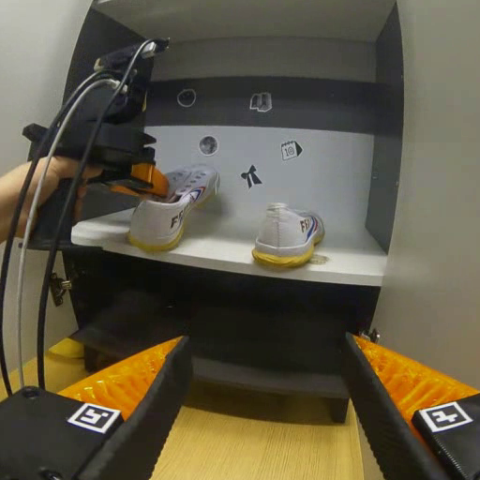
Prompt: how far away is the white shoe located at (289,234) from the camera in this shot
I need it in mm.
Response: Approx. 321 mm.

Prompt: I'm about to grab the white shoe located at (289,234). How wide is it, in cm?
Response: Approx. 6.4 cm.

